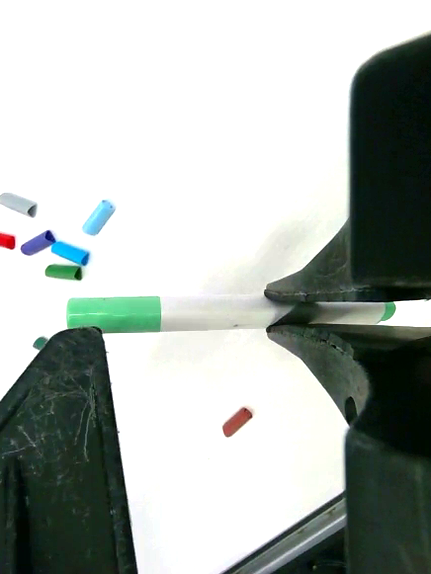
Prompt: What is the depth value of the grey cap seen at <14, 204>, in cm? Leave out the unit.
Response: 33.4

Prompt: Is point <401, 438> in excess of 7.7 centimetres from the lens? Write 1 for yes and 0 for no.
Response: 0

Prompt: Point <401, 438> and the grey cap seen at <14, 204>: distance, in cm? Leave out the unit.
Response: 36.4

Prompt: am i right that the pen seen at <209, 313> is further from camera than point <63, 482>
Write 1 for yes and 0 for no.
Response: 1

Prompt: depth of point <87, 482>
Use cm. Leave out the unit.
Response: 9.0

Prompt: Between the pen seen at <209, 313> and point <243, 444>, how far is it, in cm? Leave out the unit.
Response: 26.3

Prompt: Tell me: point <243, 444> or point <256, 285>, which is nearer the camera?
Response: point <256, 285>

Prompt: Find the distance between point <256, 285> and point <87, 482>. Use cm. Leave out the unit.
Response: 23.4

